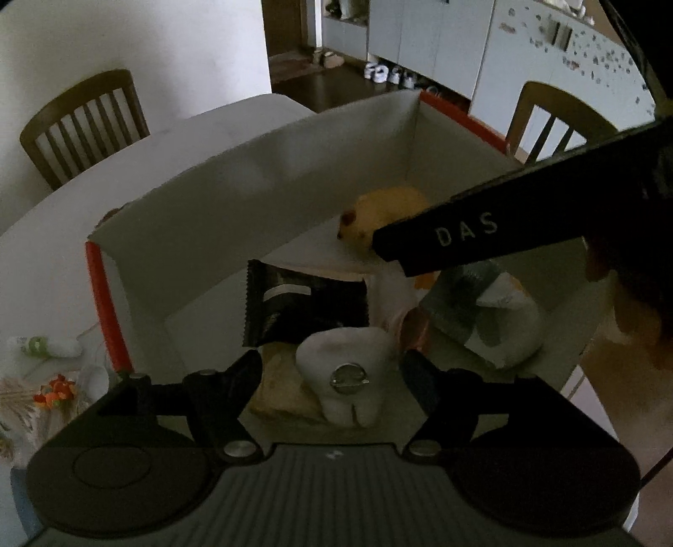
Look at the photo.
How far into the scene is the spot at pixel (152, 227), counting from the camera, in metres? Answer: 0.176 metres.
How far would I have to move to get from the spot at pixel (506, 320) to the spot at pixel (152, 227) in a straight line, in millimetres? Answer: 230 millimetres.
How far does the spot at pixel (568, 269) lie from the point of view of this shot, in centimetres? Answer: 19.2 centimetres.
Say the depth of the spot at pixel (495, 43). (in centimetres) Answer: 117.5 centimetres.
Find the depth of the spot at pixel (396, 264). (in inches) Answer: 10.0 inches.
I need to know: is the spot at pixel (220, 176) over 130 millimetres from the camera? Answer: Yes.
